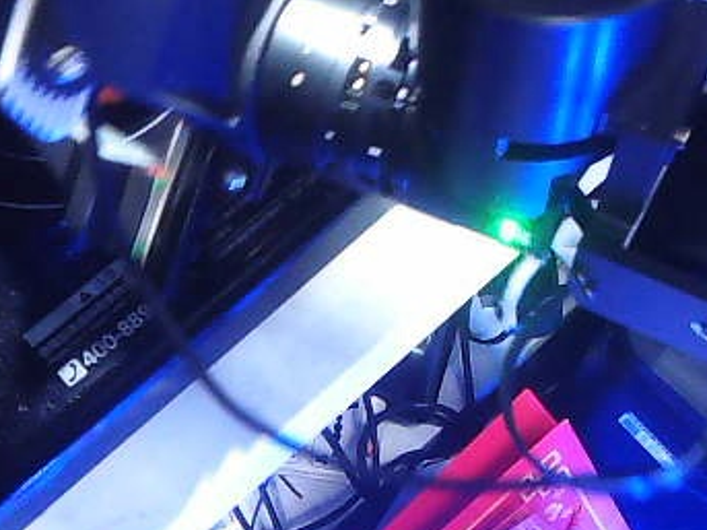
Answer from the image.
(1) Looking at this photo, what's the depth of the point at [147, 260]? Use millimetres. Return JSON.
Solution: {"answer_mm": 301}
(2) Looking at this photo, what's the depth of the point at [576, 126]? Use millimetres. Return JSON.
Solution: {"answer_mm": 214}
(3) Looking at this photo, what's the depth of the point at [429, 399]? Use millimetres. Return JSON.
Solution: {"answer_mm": 773}
(4) Looking at this photo, what's the depth of the point at [17, 225]? Use millimetres. Return JSON.
Solution: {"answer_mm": 348}
(5) Looking at this photo, what's the depth of the point at [514, 108]? Use millimetres. Return JSON.
Solution: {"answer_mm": 211}
